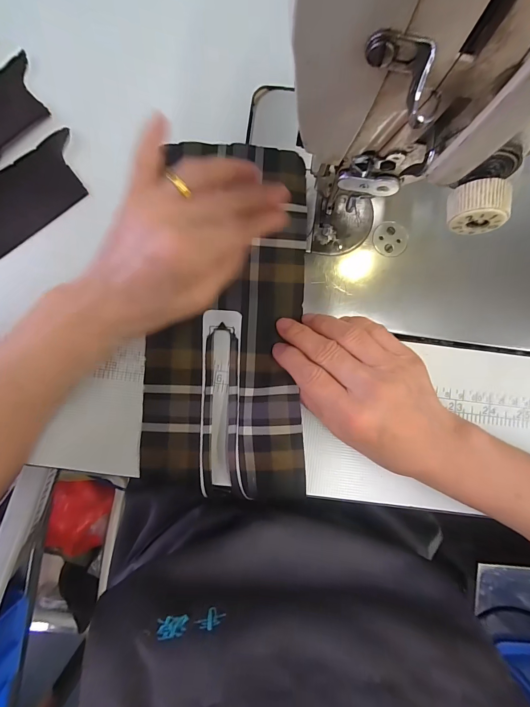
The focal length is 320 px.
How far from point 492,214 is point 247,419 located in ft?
0.566

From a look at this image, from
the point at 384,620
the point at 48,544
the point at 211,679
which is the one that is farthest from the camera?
the point at 48,544

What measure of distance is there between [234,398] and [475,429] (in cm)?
15.9

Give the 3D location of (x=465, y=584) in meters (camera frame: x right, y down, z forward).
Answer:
(0.300, 0.346, 0.482)

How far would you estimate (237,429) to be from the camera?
22.4 cm

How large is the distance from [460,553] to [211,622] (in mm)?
478

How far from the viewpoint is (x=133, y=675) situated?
0.159 metres

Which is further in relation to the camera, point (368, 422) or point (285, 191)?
point (285, 191)

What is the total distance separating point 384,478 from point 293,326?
128 mm

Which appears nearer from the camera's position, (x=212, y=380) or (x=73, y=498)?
(x=212, y=380)

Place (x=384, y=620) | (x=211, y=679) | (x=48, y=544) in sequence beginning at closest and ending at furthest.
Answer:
(x=211, y=679)
(x=384, y=620)
(x=48, y=544)

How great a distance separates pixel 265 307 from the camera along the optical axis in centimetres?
23.7

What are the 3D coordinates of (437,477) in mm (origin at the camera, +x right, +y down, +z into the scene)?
(108, 78, 202)

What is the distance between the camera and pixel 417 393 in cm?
18.9

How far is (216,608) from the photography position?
0.197 m

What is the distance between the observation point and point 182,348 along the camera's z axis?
0.231 m

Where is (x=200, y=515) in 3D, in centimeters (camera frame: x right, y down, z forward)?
(-7.1, 17.9, 35.4)

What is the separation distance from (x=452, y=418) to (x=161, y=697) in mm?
213

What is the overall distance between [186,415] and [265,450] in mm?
61

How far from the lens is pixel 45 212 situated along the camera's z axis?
0.762ft

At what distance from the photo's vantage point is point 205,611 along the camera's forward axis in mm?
196

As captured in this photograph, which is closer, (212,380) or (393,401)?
(393,401)

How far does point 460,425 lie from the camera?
202mm
